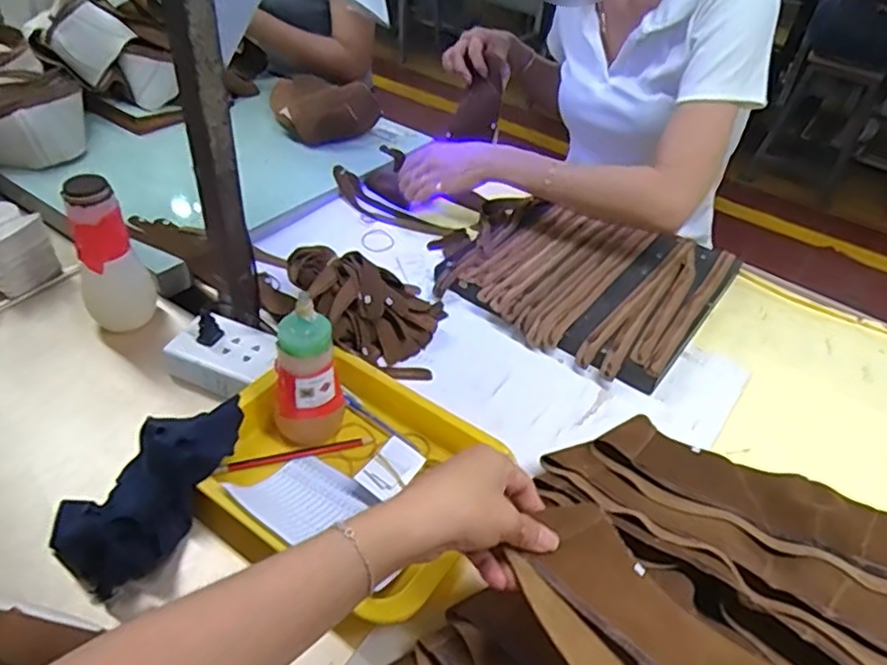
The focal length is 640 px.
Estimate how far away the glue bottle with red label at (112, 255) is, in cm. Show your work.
Endpoints: (67, 179), (136, 330)
Actual span ≈ 17.3 cm
Apparent span = sqrt((136 - 67)^2 + (330 - 179)^2) = 166 px
Distance from the camera = focal length * actual span / apparent span = 640 * 17.3 / 166 = 66.7 cm
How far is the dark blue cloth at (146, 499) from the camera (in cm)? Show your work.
Endpoints: (65, 566), (239, 397)
Actual span ≈ 20.4 cm
Apparent span = sqrt((239 - 65)^2 + (566 - 397)^2) = 243 px
Distance from the camera = focal length * actual span / apparent span = 640 * 20.4 / 243 = 53.7 cm
